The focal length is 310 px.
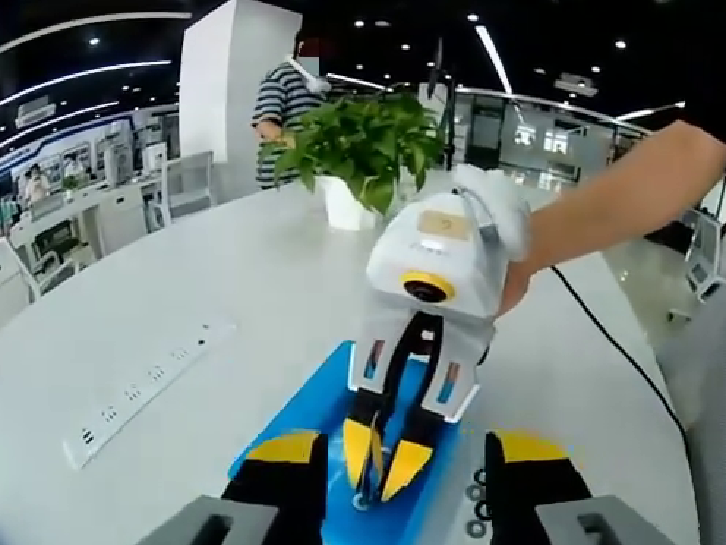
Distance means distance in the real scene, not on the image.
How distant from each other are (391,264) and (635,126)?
6674 millimetres

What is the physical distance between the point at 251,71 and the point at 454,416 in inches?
134.96

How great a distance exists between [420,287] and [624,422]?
0.943 feet

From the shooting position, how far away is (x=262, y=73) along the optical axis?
8.685 ft

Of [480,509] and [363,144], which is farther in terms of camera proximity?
[363,144]

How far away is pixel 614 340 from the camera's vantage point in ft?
1.074

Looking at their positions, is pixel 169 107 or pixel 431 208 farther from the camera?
pixel 169 107

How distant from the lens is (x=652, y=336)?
1420 millimetres

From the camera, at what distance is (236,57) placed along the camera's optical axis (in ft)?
7.622

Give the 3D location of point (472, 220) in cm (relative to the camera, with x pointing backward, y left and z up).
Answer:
(-14.0, -5.2, 2.6)

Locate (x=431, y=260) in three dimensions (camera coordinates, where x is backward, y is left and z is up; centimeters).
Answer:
(-13.6, -3.0, 0.6)

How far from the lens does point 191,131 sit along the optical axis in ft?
9.164

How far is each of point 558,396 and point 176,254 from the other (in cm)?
74.2

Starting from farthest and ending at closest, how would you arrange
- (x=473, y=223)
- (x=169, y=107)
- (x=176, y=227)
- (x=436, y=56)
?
(x=169, y=107) > (x=436, y=56) > (x=176, y=227) > (x=473, y=223)

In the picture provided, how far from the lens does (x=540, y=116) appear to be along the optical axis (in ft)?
15.251

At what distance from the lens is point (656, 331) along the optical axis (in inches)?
57.23

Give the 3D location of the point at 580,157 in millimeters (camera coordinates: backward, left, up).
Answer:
(-4509, -4006, 2298)

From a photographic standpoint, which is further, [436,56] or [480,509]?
[436,56]

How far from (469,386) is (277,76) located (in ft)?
4.968

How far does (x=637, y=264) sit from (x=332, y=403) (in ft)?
12.867

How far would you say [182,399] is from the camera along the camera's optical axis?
0.265 metres

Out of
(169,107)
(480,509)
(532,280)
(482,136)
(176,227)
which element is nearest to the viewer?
(480,509)

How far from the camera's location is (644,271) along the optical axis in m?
2.364
